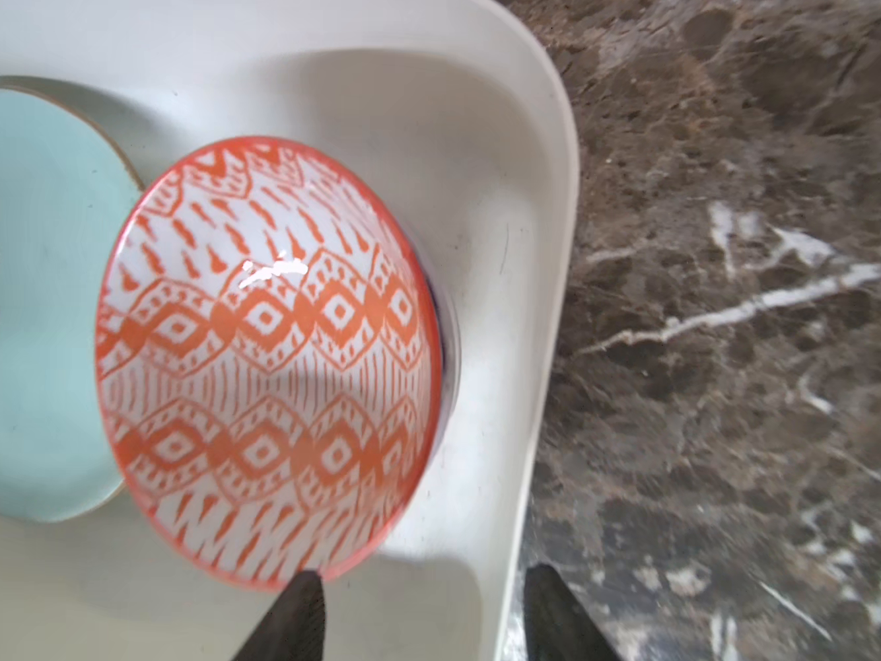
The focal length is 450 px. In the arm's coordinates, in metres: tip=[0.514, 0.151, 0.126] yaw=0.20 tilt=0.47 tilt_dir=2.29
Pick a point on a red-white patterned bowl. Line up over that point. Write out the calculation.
Red-white patterned bowl: pixel (272, 358)
Going straight down, the gripper lands at: (479, 447)
Error right in the image ≈ -0.074 m
Error up in the image ≈ 0.039 m
Image right, in the arm's axes = (cos(yaw), sin(yaw)) = (cos(0.20), sin(0.20)) = (0.980, 0.199)
Image up, in the arm's axes = (-sin(yaw), cos(yaw)) = (-0.199, 0.980)
Move = error right * image right + error up * image up = -0.074 * (0.980, 0.199) + 0.039 * (-0.199, 0.980) = (-0.080, 0.023) m
New position = tip + move = (0.514, 0.151) + (-0.080, 0.023) = (0.434, 0.174) m
Length of the move = sqrt((-0.080)^2 + 0.023^2) = 0.083 m
Lined up to begin with (within 0.02 m)? 0.083 >= 0.02, so no
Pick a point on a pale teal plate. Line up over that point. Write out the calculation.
Pale teal plate: pixel (11, 393)
Going straight down, the gripper lands at: (479, 447)
Error right in the image ≈ -0.252 m
Error up in the image ≈ 0.015 m
Image right, in the arm's axes = (cos(yaw), sin(yaw)) = (cos(0.20), sin(0.20)) = (0.980, 0.199)
Image up, in the arm's axes = (-sin(yaw), cos(yaw)) = (-0.199, 0.980)
Move = error right * image right + error up * image up = -0.252 * (0.980, 0.199) + 0.015 * (-0.199, 0.980) = (-0.250, -0.035) m
New position = tip + move = (0.514, 0.151) + (-0.250, -0.035) = (0.264, 0.116) m
Length of the move = sqrt((-0.250)^2 + (-0.035)^2) = 0.252 m
Lined up to begin with (within 0.02 m)? 0.252 >= 0.02, so no
